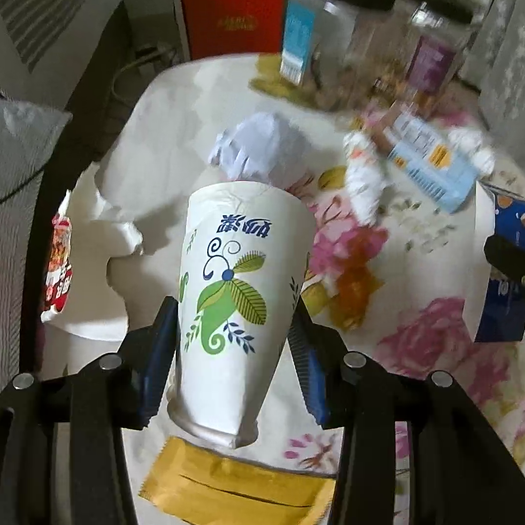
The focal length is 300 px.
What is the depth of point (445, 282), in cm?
22.8
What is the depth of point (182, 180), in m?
0.290
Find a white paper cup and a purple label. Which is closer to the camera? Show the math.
White paper cup: pixel (250, 234), depth ≈ 9.1 cm
Purple label: pixel (433, 57), depth ≈ 23.9 cm
Compare the depths: 9.1 < 23.9
Answer: white paper cup
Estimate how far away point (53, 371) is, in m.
0.209
